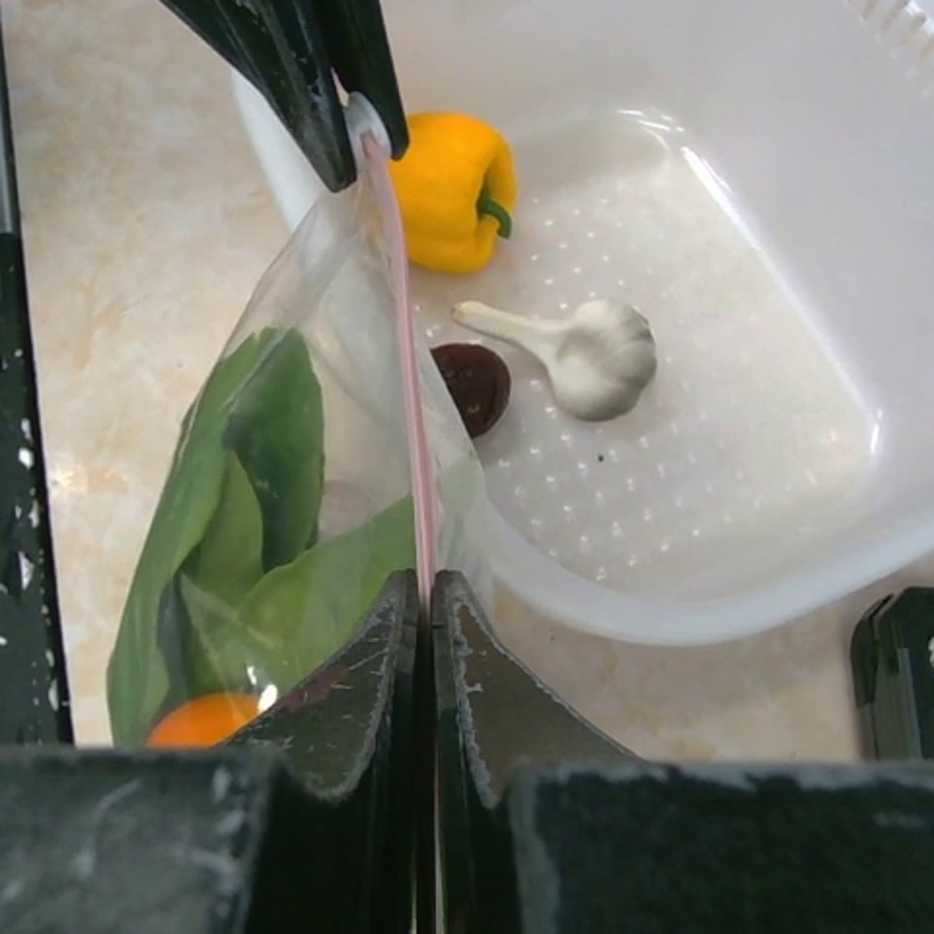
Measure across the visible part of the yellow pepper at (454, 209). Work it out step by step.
Physical size ≈ 7.8 cm
Edge pixels: (454, 113), (454, 271)
Size in pixels = 271 - 113 = 158 px
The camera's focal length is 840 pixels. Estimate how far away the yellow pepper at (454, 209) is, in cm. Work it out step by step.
Distance from the camera = focal length · physical size / size in pixels = 840 · 7.8 / 158 = 41.5 cm
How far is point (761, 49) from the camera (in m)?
0.430
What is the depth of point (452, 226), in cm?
42.5
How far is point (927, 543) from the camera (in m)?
0.277
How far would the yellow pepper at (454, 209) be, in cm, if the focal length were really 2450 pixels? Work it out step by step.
Distance from the camera = focal length · physical size / size in pixels = 2450 · 7.8 / 158 = 120.9 cm
